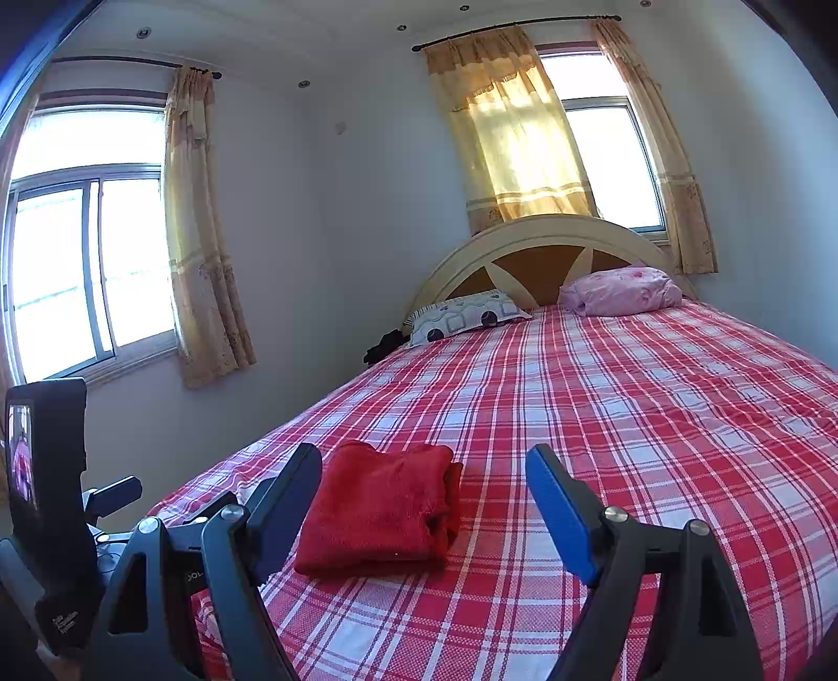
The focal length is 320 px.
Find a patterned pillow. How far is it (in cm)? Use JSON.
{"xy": [440, 320], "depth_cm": 157.3}
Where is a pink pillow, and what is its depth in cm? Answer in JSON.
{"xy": [621, 292], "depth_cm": 124.2}
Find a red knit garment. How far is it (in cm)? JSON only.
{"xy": [382, 514], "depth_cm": 36.2}
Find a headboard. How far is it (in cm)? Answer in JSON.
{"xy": [528, 256], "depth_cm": 178.2}
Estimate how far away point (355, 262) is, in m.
2.237
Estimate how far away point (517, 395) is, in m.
0.720
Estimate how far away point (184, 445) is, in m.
1.165
